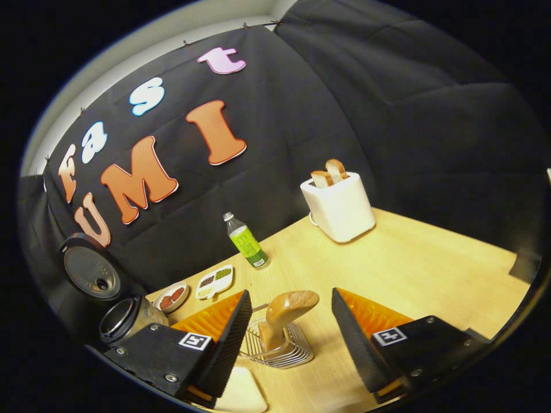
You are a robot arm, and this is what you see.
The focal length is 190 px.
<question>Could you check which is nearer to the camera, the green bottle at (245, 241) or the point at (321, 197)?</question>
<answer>The point at (321, 197).</answer>
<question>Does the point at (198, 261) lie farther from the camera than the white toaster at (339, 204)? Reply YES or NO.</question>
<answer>YES.</answer>
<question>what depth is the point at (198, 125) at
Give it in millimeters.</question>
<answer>654 mm.</answer>
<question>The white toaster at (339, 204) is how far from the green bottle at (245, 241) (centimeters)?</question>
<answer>27.7 cm.</answer>
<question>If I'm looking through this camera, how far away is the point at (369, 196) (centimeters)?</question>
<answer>81.9 cm.</answer>
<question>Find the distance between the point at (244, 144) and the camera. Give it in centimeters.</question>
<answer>70.8 cm.</answer>
